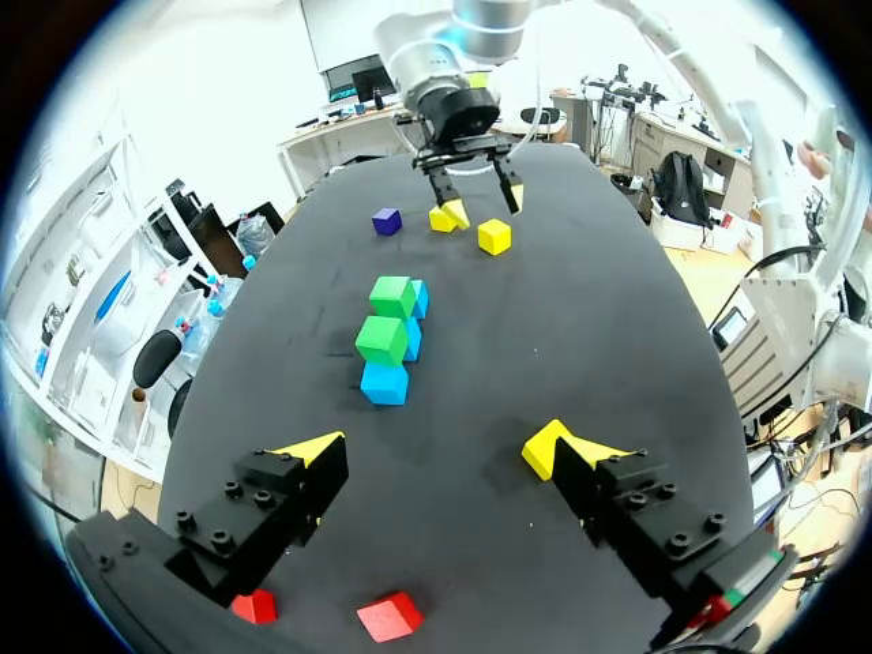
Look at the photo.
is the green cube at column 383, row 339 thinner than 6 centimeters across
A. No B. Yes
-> B
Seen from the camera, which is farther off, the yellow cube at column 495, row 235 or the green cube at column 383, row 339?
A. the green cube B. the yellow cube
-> B
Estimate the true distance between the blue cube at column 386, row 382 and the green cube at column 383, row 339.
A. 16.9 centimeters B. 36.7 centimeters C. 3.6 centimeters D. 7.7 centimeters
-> C
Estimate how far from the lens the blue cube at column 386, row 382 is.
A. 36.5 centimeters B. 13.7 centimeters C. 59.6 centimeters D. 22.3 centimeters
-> D
